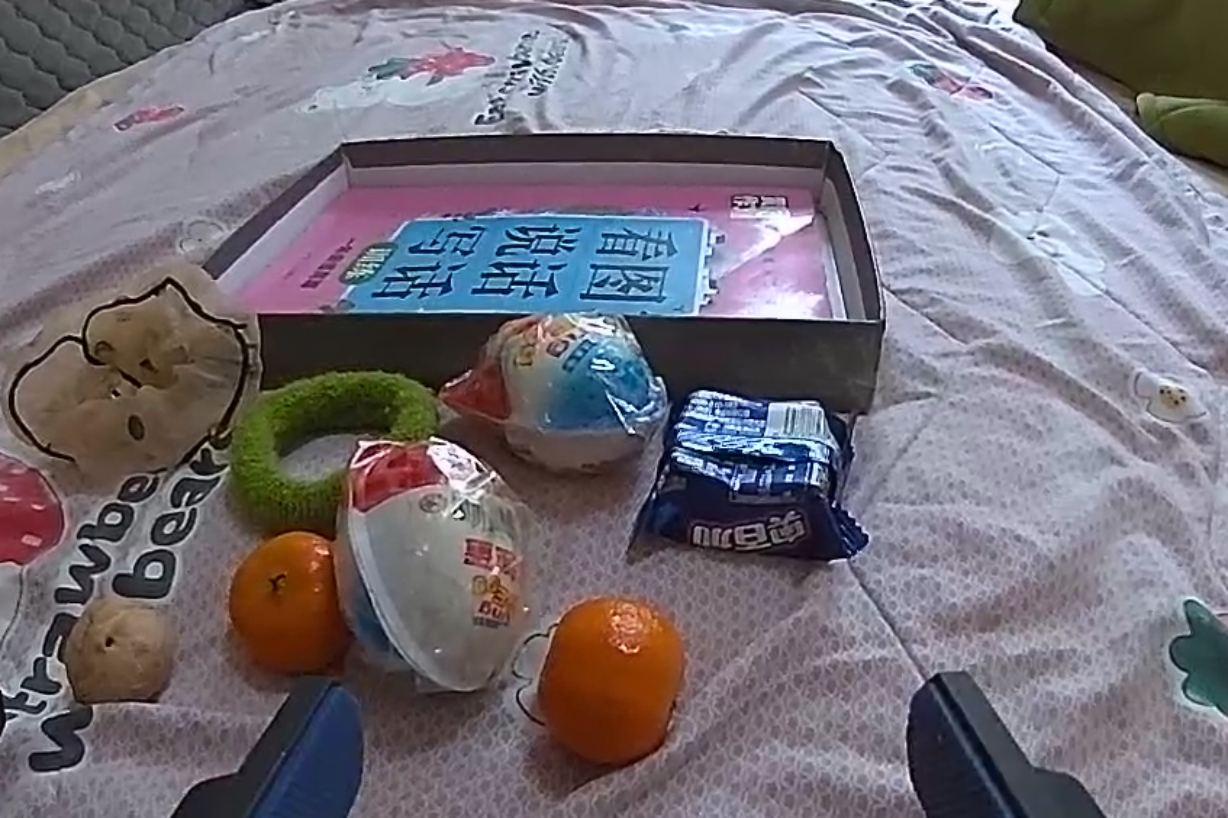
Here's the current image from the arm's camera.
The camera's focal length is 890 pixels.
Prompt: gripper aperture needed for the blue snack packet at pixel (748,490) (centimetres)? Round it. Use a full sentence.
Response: The blue snack packet at pixel (748,490) is approximately 5cm in width.

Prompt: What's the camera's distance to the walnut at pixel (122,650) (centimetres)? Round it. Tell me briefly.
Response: The depth of the walnut at pixel (122,650) is 21cm.

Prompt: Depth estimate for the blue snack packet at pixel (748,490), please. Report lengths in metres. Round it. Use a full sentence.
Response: Looking through the camera, the blue snack packet at pixel (748,490) is about 0.25m away.

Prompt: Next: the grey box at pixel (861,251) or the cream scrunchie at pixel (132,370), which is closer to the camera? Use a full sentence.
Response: Checking the grey box at pixel (861,251) against the cream scrunchie at pixel (132,370), the one with less depth is the cream scrunchie.

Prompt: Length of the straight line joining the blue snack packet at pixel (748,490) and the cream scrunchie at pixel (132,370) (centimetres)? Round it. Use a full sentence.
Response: As the crow flies, the blue snack packet at pixel (748,490) to the cream scrunchie at pixel (132,370) is 24cm.

